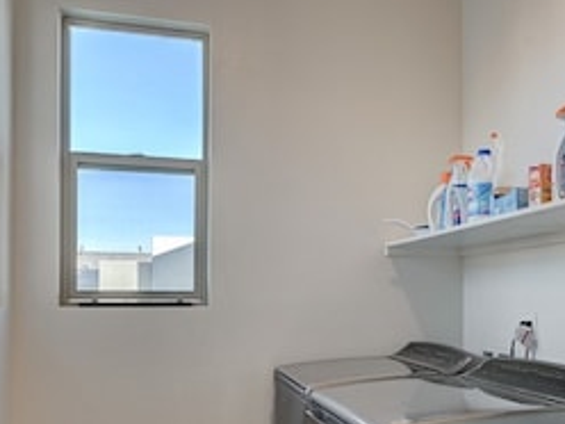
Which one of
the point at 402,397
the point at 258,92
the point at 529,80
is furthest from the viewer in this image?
the point at 258,92

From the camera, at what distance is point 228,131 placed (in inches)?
117

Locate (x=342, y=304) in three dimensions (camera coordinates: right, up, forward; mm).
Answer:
(284, -425, 2927)

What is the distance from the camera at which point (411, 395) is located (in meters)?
1.79

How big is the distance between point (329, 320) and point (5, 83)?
155cm

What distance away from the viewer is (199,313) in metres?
2.84

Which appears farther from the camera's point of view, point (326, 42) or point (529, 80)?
point (326, 42)

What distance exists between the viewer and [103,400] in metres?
2.73

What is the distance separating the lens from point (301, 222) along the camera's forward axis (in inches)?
117

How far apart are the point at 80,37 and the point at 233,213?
95 centimetres

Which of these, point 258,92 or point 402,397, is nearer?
point 402,397

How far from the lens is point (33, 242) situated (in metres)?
2.78

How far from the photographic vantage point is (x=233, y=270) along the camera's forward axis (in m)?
2.89

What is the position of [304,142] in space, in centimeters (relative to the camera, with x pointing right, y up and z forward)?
(12, 30, 302)

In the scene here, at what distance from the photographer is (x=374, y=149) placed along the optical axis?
3.07 meters

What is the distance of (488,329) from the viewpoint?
8.93 feet

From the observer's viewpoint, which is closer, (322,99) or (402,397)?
(402,397)

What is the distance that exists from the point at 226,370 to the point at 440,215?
113cm

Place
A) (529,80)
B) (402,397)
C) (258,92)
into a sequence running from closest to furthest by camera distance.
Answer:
(402,397) → (529,80) → (258,92)

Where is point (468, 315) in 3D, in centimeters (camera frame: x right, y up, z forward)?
(88, -49, 293)

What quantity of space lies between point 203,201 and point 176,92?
1.61 feet

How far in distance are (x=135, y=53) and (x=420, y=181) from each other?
1366 millimetres

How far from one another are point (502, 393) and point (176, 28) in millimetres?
2132
